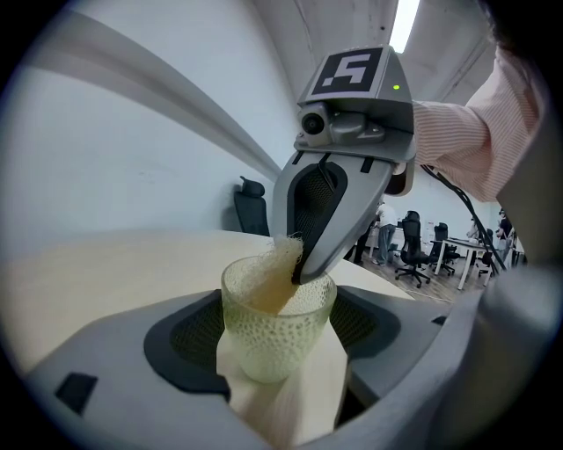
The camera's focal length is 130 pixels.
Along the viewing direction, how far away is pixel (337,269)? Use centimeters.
Maybe 32.0 centimeters.
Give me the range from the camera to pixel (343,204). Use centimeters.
9.8 centimeters.
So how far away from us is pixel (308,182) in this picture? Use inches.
It's 4.8 inches away.
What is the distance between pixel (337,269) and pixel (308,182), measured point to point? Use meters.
It's about 0.283 meters.
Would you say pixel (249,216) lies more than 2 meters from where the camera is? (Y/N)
N
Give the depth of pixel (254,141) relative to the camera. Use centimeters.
That's 101.8 centimeters.
